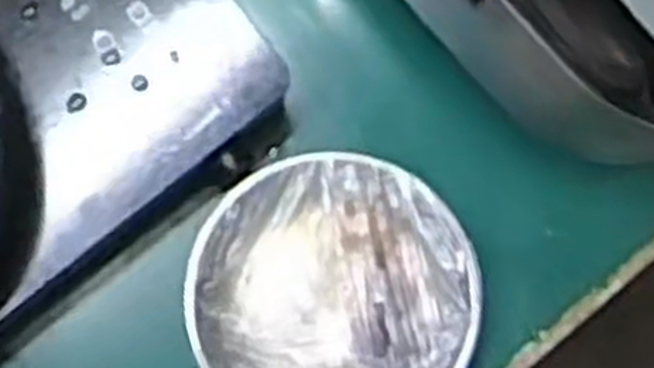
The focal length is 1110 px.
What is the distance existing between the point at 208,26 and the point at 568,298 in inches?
11.26

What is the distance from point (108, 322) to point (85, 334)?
1.7cm

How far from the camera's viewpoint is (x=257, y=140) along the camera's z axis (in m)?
0.73

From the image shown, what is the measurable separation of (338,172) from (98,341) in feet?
0.61

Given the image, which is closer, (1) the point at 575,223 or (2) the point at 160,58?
(2) the point at 160,58

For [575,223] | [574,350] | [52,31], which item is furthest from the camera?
[574,350]

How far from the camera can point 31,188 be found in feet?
2.14

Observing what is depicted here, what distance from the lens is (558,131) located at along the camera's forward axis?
0.69 meters

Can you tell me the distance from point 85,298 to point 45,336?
3.5 centimetres

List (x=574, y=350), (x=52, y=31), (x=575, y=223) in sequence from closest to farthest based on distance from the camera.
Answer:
(x=52, y=31), (x=575, y=223), (x=574, y=350)

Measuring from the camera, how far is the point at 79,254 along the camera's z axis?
657 millimetres

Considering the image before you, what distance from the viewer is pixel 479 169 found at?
71.5cm

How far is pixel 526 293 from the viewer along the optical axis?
717mm

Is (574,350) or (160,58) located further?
(574,350)

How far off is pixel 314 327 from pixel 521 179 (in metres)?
0.16

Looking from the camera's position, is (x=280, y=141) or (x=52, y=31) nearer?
(x=52, y=31)

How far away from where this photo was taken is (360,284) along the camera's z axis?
2.223ft

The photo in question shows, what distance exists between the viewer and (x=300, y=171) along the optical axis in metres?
0.67

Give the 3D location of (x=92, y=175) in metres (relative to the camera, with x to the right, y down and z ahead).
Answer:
(-0.138, -0.005, 0.650)

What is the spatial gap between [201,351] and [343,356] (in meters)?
0.09

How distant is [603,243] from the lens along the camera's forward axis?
70.9 centimetres

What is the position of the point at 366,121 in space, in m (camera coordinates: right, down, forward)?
(0.025, -0.040, 0.715)

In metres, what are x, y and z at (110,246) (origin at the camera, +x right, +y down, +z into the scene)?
(-0.130, 0.037, 0.665)
